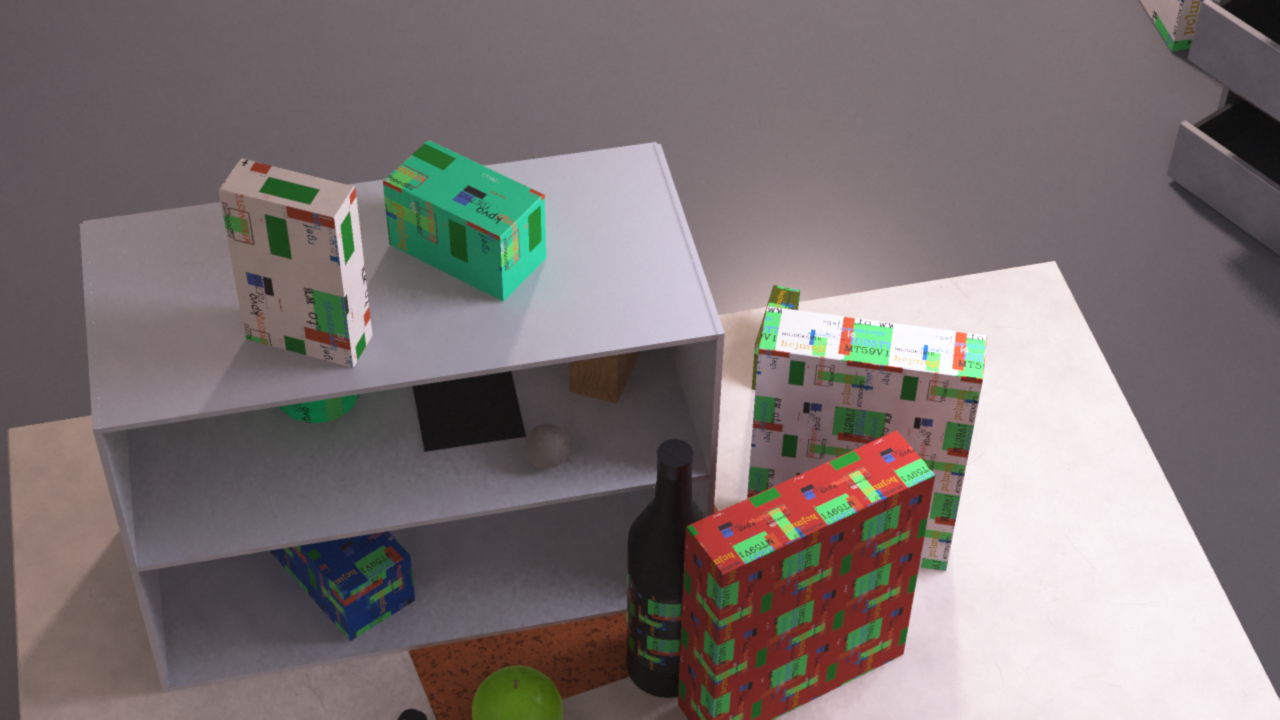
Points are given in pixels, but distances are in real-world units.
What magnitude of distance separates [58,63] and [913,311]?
1.81 m

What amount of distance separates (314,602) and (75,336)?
124.3 cm

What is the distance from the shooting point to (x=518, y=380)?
1.97 metres

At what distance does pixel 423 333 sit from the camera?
176.3 centimetres

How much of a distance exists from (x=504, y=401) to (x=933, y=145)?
163.3 centimetres

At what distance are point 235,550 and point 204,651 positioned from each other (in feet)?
0.62

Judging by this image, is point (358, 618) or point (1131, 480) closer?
point (358, 618)

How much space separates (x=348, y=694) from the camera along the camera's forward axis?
1.96 metres

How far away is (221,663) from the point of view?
1973mm

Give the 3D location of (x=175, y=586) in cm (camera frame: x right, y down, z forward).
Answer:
(-43.8, 21.4, 203.1)

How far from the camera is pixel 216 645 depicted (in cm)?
198.6

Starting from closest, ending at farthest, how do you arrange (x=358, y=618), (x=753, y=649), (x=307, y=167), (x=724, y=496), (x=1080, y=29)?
(x=753, y=649), (x=358, y=618), (x=724, y=496), (x=307, y=167), (x=1080, y=29)

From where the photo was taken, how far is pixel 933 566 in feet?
6.76

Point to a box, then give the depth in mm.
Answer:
(865, 399), 1904 mm

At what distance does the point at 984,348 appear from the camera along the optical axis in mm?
1884

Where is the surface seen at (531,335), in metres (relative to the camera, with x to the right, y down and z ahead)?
(-0.089, -0.020, 1.762)

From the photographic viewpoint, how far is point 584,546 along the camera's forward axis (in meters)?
2.07
